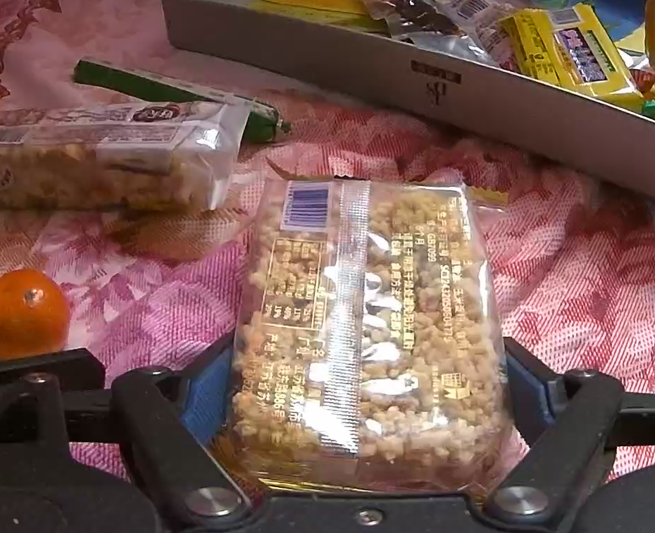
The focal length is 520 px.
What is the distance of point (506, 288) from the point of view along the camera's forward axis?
174mm

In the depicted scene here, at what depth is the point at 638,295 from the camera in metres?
0.17

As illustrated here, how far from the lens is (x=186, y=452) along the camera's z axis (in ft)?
0.23

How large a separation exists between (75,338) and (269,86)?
0.16m

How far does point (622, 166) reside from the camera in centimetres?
18.9

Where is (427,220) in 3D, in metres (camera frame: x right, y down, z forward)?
(0.028, -0.013, 0.147)

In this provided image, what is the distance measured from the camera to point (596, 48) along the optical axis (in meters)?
0.21

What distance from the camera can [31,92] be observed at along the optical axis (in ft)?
0.84

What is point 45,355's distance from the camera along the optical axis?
4.70 inches

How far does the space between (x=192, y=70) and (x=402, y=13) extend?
120mm

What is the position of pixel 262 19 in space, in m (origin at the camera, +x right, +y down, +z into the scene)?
(-0.035, -0.125, 0.246)

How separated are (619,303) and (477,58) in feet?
0.41

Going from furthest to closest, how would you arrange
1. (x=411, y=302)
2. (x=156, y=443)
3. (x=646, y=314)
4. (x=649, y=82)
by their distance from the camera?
1. (x=649, y=82)
2. (x=646, y=314)
3. (x=411, y=302)
4. (x=156, y=443)

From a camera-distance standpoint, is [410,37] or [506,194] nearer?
[506,194]

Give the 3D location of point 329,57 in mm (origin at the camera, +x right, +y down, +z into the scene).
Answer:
(0, -99, 238)

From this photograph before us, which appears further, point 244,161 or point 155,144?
point 244,161

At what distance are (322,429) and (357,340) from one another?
0.02 m

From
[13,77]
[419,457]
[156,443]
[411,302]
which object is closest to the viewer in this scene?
[156,443]

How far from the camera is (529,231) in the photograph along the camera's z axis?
0.618 feet

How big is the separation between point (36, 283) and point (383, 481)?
0.12 meters

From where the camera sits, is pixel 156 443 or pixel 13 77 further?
pixel 13 77

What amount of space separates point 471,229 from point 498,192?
0.07 m

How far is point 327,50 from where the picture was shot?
236mm
